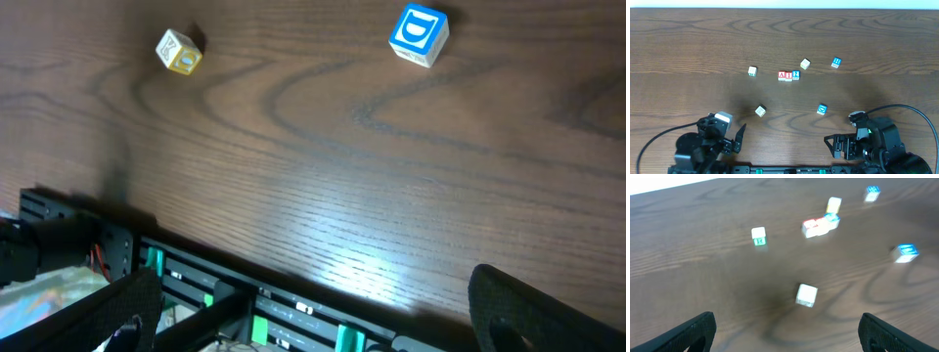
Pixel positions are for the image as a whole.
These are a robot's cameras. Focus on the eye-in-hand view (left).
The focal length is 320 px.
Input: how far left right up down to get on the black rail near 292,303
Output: Left by 1.6 centimeters; down by 15.1 centimeters.
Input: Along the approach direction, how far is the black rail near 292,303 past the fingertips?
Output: 13.7 centimeters.
